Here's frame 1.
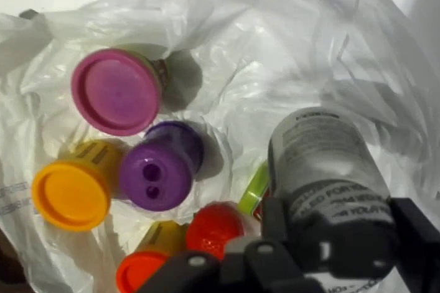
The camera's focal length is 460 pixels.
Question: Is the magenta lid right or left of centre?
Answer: left

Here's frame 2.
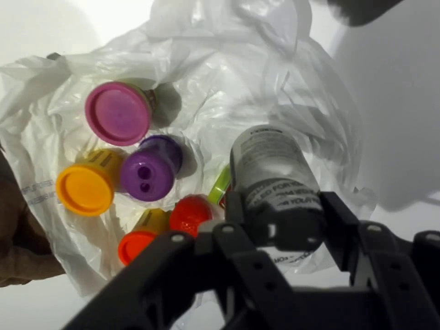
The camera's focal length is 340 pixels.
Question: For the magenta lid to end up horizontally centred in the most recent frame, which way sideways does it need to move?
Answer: right

